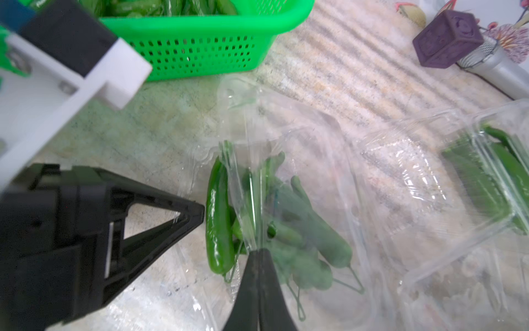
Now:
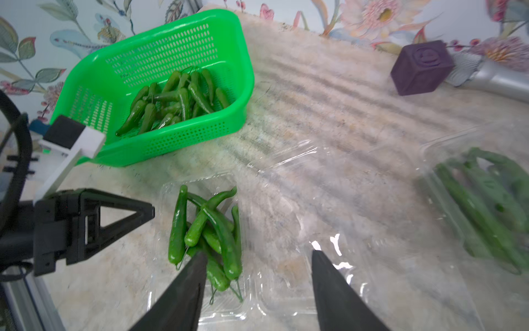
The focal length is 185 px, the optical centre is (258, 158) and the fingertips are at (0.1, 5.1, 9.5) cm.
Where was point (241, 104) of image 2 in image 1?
[294, 20]
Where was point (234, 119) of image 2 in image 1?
[265, 43]
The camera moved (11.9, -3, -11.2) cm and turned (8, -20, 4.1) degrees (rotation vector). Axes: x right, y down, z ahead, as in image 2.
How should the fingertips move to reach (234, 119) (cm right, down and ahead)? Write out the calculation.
Match in image 1: (265, 43)
Lens distortion: small
With the camera's turn undone = (265, 43) rotated by (-8, 20, -4.1) degrees = (323, 68)
Parallax in x = 323 − 234 = 89 px
Pixels from centre = 323 − 258 = 65 px
Depth = (focal length × move right − pixels from centre × move ahead) ÷ parallax = (185 × 11.9 − 65 × (-11.2)) ÷ 89 = (2201.5 − (-728)) ÷ 89 = 2929.5 ÷ 89 = 32.9 cm
Right of the camera ≈ -4.2 cm
Down from the camera ≈ -6.6 cm
From the fingertips = (right, down, depth) − fingertips = (-4.2, -6.6, 32.9) − (0.1, 5.1, 9.5) = (-4.3, -11.7, 23.4) cm
If I closed now, would that point be between the fingertips? no
